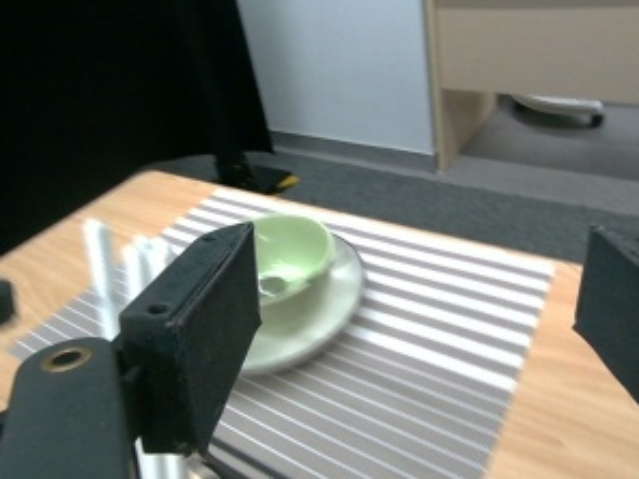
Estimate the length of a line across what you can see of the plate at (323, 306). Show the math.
Physical span ≈ 13.2 cm
Edges: (264, 372), (358, 260)
Span in the image = √((358 − 264)² + (372 − 260)²) = 146 px
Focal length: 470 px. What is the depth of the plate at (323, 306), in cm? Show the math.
Distance from the camera = focal length × physical span / span in the image = 470 × 13.2 / 146 = 42.5 cm
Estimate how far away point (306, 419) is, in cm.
34.9
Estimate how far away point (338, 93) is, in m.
1.751
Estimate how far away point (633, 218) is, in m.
1.367
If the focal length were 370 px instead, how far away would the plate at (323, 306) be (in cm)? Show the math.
Distance from the camera = focal length × physical span / span in the image = 370 × 13.2 / 146 = 33.5 cm
